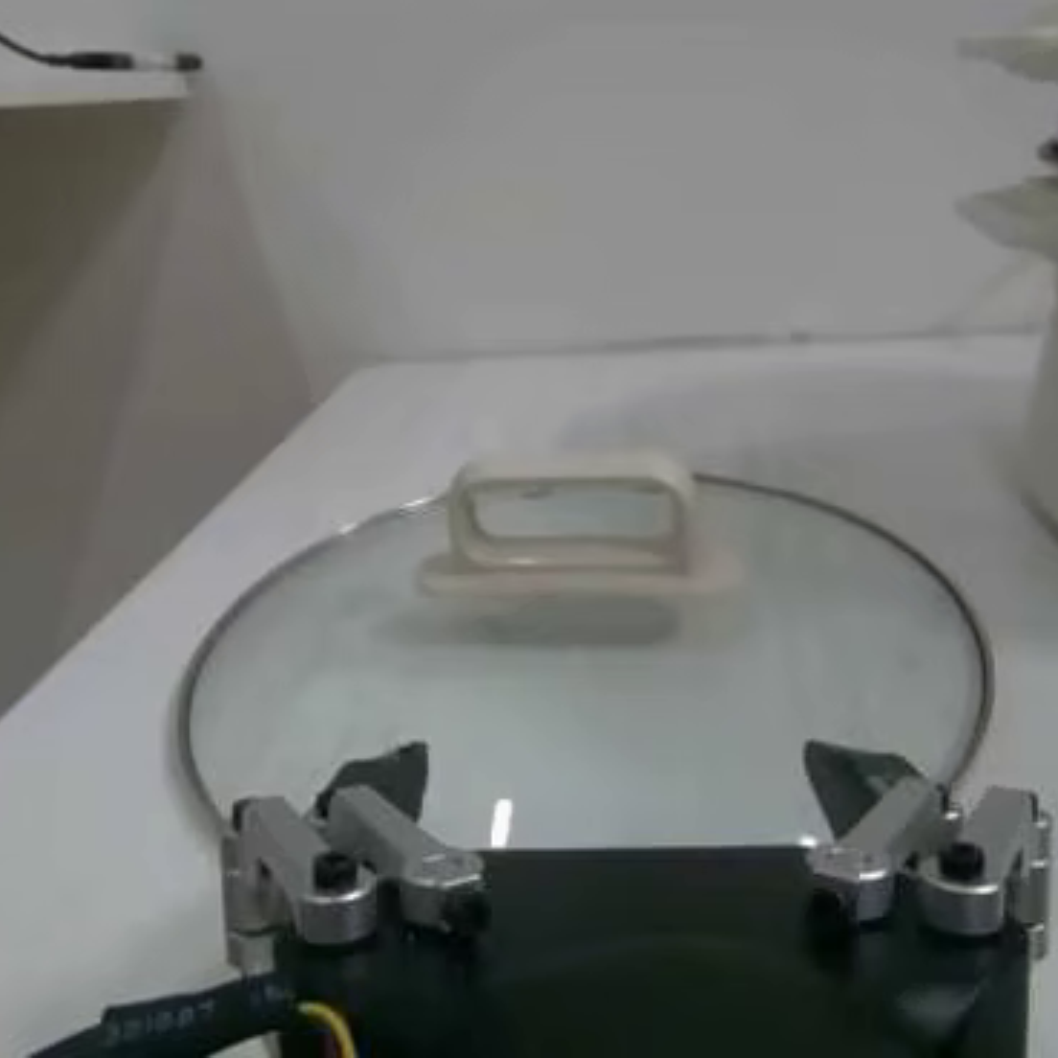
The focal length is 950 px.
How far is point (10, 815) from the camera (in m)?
0.285
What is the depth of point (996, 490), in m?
0.434
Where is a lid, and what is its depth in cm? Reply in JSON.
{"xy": [608, 622], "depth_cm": 35.1}
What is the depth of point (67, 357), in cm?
73.3
